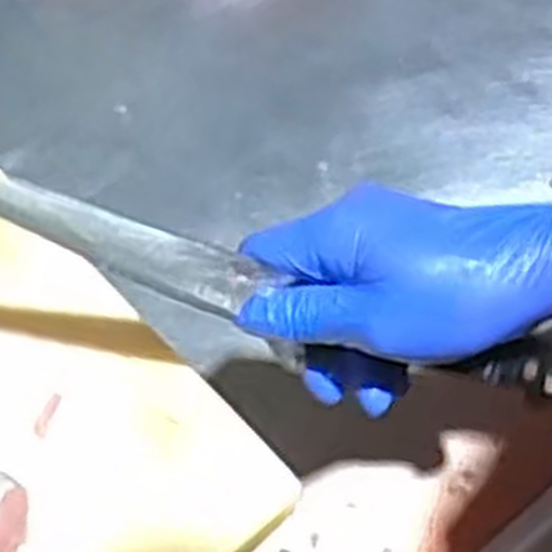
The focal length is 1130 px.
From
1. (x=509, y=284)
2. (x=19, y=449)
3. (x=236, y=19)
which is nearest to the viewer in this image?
(x=509, y=284)

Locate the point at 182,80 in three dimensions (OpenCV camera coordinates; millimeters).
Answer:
(-67, -142, 820)

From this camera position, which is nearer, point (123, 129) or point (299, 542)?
point (299, 542)

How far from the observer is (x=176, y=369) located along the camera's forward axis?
542mm

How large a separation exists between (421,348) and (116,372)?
0.164 meters

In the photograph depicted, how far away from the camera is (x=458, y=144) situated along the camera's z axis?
76.7 centimetres

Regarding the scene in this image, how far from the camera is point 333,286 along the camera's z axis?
0.457m

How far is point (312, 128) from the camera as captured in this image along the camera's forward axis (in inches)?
30.93

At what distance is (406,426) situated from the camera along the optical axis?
2.201 feet

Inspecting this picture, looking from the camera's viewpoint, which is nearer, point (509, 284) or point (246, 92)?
point (509, 284)

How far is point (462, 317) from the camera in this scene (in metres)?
0.443

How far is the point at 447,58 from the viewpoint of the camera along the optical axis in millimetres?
806

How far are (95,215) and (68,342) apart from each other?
11.7cm

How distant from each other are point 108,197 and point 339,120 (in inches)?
6.74

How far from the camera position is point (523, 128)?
775mm

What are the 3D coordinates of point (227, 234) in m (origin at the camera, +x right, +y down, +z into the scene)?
(-0.031, -0.027, 0.738)

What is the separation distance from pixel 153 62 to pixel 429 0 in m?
0.211

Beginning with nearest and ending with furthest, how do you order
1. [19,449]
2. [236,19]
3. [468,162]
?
[19,449] < [468,162] < [236,19]

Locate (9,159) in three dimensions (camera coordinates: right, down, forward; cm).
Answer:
(-17.6, -7.8, 76.2)

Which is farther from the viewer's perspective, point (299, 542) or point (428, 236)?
point (299, 542)

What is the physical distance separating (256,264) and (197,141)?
0.325 m

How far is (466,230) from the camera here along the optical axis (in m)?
0.447

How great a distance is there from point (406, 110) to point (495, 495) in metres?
0.281
